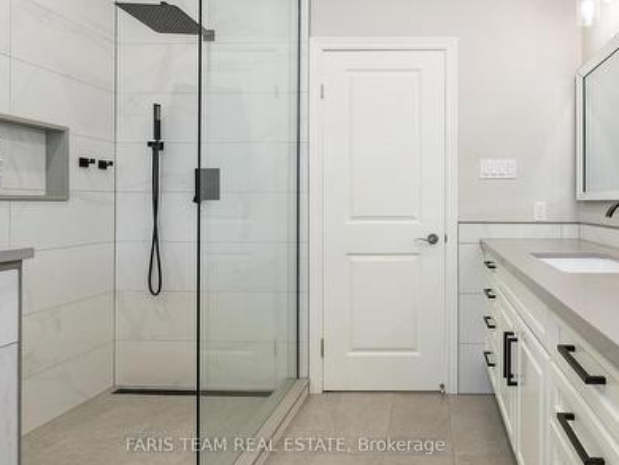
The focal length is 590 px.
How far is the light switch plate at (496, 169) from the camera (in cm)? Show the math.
Opposite edges: (479, 168), (517, 168)
Actual span ≈ 22.2 cm
Span in the image = 517 − 479 = 38 px
Distance from the camera = focal length × actual span ÷ span in the image = 590 × 22.2 ÷ 38 = 344.7 cm
